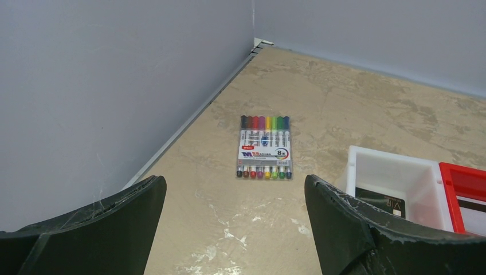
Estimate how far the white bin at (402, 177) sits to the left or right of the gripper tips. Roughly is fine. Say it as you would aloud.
Right: twenty-four centimetres.
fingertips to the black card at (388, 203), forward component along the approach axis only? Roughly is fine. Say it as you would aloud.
Ten centimetres.
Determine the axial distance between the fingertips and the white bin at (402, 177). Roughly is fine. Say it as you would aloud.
Twelve centimetres.
